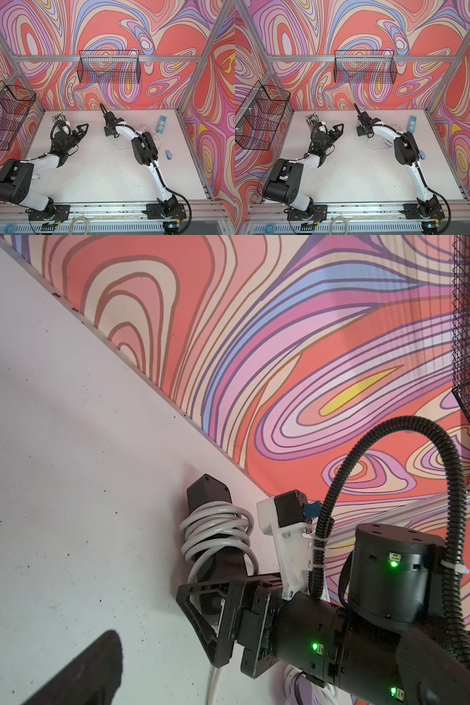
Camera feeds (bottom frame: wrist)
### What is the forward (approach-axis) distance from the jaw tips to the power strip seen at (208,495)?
23.1 cm

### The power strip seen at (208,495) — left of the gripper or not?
Yes

